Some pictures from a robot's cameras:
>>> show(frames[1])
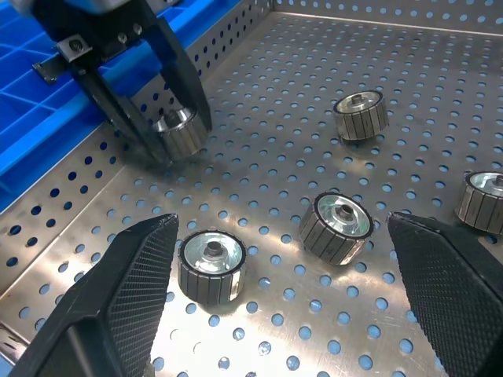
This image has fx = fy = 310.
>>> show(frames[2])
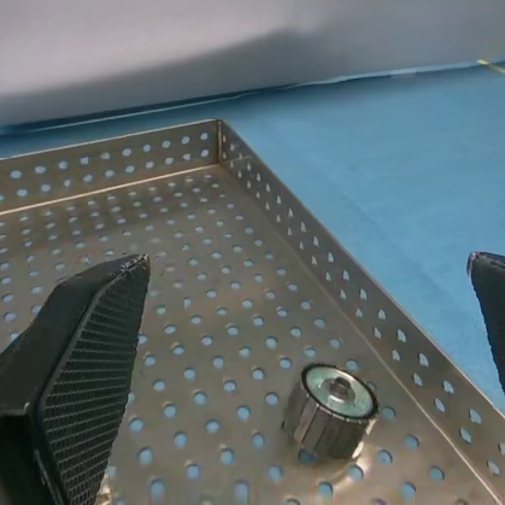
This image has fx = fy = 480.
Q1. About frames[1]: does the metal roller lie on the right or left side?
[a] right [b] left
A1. [a] right

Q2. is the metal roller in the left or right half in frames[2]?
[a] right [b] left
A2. [a] right

